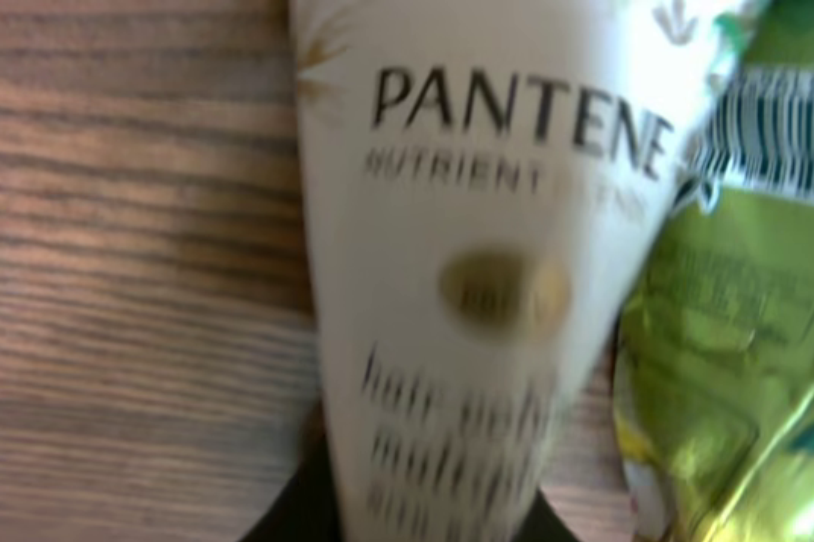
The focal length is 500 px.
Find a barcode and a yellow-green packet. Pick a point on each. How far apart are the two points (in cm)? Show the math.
Barcode: pixel (787, 138), depth ≈ 8.0 cm
Yellow-green packet: pixel (747, 377), depth ≈ 8.8 cm
Offset in the image plane ≈ 4.1 cm
Depth offset = 8.8 − 8.0 = 0.8 cm
Distance = √(offset in the image plane² + depth offset²) = √(4.1² + 0.8²) = 4.2 cm
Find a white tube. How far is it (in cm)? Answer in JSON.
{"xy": [501, 114], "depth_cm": 6.0}
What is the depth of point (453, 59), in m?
0.061
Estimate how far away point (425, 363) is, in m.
0.063
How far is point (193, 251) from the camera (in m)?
0.106
